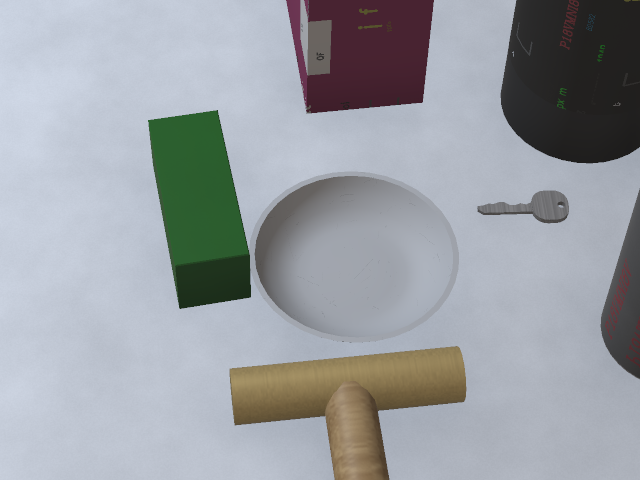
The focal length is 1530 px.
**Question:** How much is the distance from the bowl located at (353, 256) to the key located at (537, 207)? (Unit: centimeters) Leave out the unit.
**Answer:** 10.3

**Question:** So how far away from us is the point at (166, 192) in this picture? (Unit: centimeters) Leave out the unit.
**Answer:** 76.6

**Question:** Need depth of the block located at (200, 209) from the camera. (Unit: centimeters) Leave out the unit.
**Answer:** 76.0

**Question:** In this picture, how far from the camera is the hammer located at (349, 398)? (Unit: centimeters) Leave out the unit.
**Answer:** 71.3

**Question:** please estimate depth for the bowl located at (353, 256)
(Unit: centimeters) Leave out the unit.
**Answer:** 78.7

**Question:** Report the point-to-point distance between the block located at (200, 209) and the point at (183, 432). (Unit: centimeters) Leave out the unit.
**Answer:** 11.1

